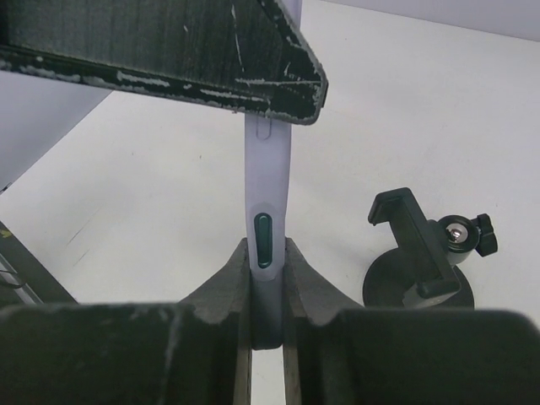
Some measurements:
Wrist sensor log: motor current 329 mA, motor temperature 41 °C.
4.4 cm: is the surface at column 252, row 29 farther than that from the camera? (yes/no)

Yes.

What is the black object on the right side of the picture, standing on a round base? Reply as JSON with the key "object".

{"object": "phone holder"}

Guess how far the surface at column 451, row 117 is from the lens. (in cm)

46.6

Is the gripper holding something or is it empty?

Holding something

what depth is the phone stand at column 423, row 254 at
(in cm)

20.0

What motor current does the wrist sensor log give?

The log gives a motor current of 329 mA.

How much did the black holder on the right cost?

The photo can't show what it cost.

